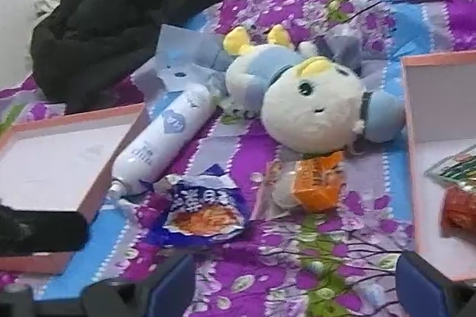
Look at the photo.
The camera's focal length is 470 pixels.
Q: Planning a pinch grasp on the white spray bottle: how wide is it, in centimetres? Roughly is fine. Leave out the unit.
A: 6
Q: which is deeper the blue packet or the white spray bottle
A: white spray bottle
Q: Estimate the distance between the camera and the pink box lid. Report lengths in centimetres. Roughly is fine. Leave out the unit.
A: 71
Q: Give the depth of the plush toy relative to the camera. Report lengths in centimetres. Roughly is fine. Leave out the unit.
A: 54
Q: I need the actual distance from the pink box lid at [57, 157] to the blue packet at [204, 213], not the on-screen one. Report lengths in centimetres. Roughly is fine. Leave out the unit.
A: 36
